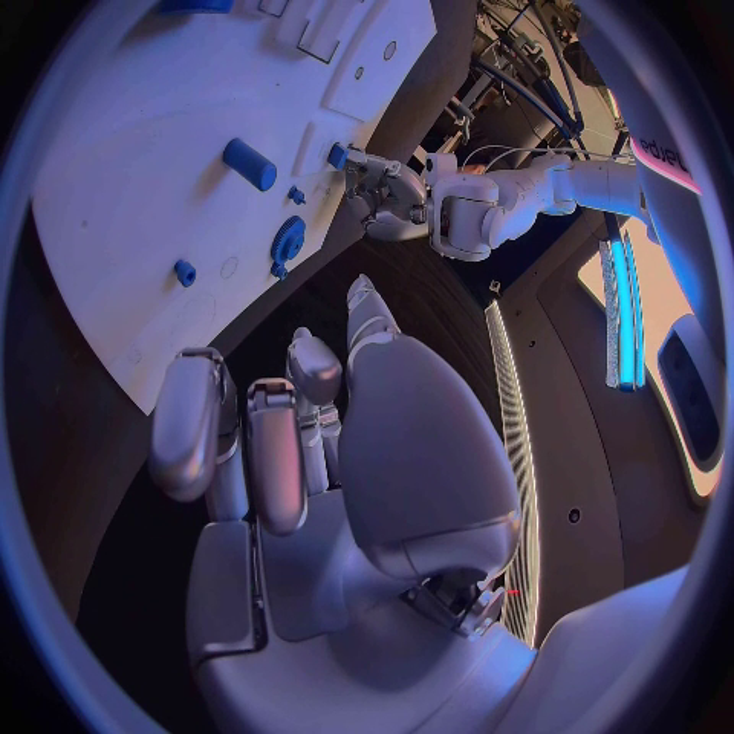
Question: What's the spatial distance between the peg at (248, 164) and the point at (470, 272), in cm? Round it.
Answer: 303cm.

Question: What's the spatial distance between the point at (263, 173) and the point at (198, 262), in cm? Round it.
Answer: 9cm.

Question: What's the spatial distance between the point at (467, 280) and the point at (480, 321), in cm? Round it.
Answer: 53cm.

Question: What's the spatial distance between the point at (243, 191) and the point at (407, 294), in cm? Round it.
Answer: 157cm.

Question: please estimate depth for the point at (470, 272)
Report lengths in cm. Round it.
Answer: 251cm.

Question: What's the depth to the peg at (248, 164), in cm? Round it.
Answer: 9cm.

